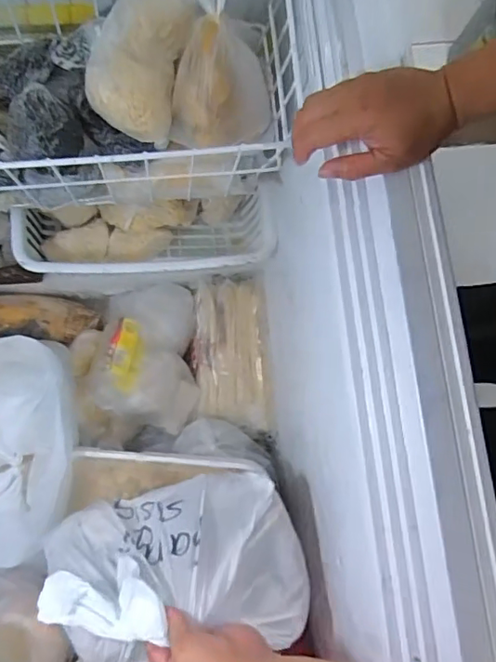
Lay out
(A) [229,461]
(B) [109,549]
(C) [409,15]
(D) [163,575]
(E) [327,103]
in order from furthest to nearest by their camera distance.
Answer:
(C) [409,15] > (A) [229,461] > (B) [109,549] > (D) [163,575] > (E) [327,103]

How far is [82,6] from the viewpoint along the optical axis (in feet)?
1.89

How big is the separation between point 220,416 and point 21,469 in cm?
30.6

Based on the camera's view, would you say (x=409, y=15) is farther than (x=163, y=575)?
Yes

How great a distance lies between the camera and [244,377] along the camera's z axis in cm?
86.4

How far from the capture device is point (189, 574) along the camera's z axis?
55.7cm

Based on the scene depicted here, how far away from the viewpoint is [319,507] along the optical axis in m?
0.65

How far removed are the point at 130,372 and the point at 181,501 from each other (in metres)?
0.24

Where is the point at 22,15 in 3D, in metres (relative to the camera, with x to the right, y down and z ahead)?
(-0.268, -0.376, 0.578)

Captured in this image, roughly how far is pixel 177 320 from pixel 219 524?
0.36 metres

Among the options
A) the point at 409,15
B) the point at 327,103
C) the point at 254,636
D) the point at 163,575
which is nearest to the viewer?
the point at 327,103

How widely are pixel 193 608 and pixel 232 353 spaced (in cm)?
40.5

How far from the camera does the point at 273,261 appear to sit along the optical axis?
77.9 centimetres

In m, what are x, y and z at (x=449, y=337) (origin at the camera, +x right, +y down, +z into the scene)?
(0.149, 0.003, 0.444)

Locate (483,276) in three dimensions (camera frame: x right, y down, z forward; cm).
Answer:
(52.3, -13.1, 132.9)

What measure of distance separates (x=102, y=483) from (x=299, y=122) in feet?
1.78

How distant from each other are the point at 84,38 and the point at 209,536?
0.56 m

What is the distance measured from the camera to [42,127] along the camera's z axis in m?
0.55

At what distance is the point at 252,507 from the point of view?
24.55 inches

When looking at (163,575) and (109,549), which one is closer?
(163,575)

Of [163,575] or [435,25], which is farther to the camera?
[435,25]

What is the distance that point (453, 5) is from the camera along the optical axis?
5.007 feet

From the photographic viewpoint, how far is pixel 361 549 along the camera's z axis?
533 mm
